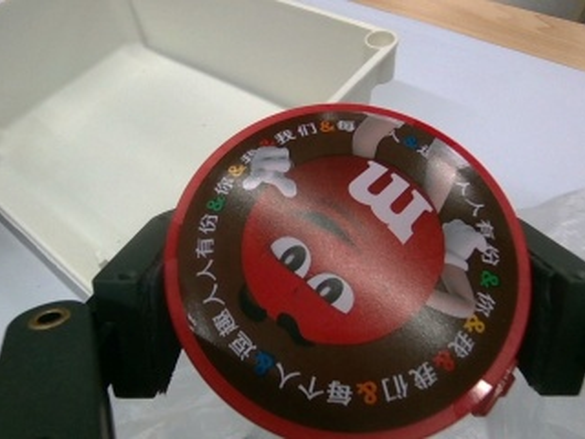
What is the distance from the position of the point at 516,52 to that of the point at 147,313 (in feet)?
1.182

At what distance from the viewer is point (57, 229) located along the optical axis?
0.918ft

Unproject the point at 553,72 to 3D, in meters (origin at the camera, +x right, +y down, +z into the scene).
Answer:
(0.203, -0.115, 0.299)

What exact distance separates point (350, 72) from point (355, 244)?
210 millimetres

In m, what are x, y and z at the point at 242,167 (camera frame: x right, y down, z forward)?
(-0.010, -0.011, 0.084)

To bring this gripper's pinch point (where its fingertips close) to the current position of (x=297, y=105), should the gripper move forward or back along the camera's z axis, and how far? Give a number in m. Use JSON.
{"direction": "forward", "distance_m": 0.201}

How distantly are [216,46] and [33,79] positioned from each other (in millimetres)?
161

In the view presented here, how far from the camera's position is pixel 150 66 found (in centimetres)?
38.1

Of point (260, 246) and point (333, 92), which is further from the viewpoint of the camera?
point (333, 92)

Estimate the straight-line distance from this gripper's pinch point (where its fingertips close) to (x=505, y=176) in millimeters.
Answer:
191

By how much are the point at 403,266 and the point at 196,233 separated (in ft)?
0.130

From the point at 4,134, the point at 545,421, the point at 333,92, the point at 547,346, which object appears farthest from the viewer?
the point at 4,134

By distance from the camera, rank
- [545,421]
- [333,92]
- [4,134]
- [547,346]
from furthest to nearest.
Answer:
[4,134]
[333,92]
[545,421]
[547,346]

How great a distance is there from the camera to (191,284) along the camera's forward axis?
0.238ft

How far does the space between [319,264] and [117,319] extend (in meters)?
0.036

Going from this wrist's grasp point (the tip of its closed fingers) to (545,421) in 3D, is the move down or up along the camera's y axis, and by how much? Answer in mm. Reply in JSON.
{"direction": "down", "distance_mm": 85}

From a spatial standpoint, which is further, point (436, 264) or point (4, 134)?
point (4, 134)

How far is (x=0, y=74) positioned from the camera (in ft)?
1.079

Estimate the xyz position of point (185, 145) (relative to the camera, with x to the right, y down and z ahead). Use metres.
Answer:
(-0.083, -0.058, 0.314)

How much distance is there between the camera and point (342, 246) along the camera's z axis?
7.6cm

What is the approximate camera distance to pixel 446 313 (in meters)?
0.069

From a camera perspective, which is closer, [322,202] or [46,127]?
[322,202]

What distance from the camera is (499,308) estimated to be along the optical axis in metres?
0.068

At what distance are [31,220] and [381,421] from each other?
11.08 inches

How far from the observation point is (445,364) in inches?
2.55

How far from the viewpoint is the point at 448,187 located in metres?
0.078

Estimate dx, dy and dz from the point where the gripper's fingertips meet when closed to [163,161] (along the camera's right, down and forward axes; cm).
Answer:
(-11.2, -5.1, 19.7)
